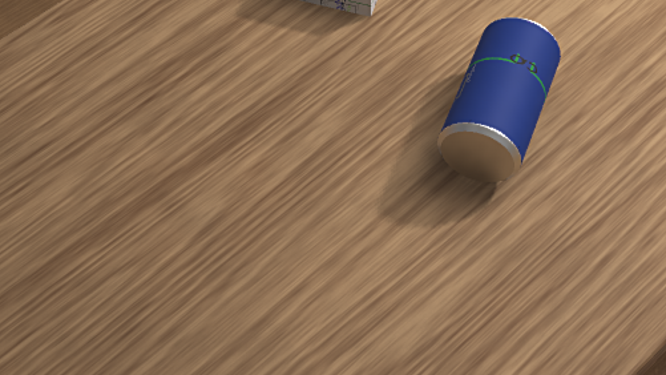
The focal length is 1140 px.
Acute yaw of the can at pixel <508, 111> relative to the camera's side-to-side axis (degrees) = 69
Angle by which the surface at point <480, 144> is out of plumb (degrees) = 0
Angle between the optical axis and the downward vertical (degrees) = 35
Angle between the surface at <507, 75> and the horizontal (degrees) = 4
